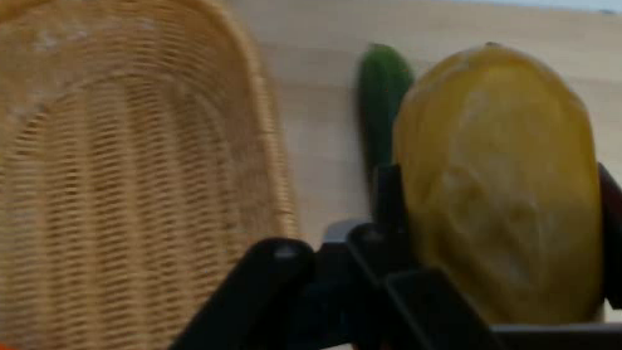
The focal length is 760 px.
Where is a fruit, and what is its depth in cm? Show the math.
Position in the image: (499, 186)
Endpoints: (404, 194), (598, 177)
Span in pixels = sqrt((598 - 404)^2 + (194 - 177)^2) = 195 px
Physical span: about 3.9 cm
Distance from the camera = focal length * physical span / span in pixels = 760 * 3.9 / 195 = 15.2 cm
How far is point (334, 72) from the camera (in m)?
0.491
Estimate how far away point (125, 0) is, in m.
0.482
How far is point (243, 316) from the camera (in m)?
0.111
